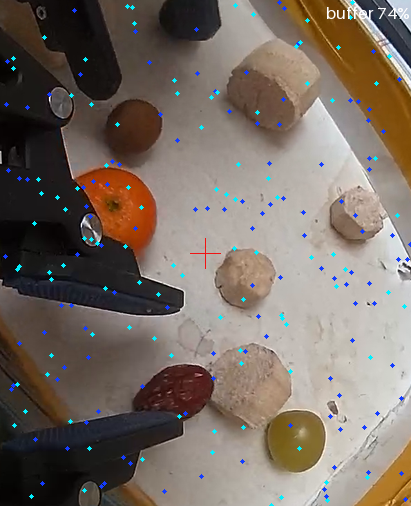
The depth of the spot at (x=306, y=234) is 192 mm.
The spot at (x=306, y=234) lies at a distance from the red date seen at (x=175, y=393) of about 96 mm.
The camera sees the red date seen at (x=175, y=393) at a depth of 139 mm.
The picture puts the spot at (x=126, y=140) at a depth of 155 mm.
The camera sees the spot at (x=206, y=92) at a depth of 187 mm.
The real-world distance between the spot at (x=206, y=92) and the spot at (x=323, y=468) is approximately 181 mm.
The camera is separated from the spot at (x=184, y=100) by 182 mm.
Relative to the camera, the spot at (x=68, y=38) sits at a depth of 114 mm.
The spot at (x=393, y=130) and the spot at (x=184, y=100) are 100 mm apart.
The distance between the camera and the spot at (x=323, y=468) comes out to 168 mm.
